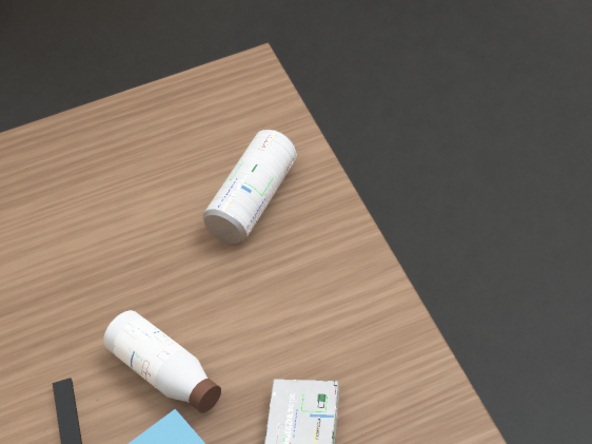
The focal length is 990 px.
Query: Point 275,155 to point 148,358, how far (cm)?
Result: 27.8 cm
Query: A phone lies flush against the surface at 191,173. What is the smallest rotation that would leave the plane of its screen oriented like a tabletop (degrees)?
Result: 0 deg
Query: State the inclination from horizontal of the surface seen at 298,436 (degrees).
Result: 0 deg
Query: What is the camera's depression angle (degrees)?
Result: 50 deg
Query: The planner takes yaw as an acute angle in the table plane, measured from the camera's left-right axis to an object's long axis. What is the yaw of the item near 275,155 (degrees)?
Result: 64 deg
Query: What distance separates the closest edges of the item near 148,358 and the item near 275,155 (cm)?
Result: 12.8 cm
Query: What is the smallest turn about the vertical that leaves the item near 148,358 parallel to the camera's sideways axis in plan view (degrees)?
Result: 42 deg
